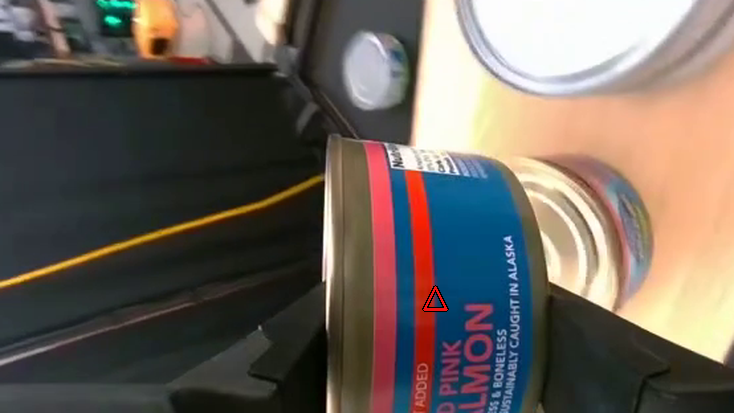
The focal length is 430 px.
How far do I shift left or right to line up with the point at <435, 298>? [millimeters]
3 millimetres left.
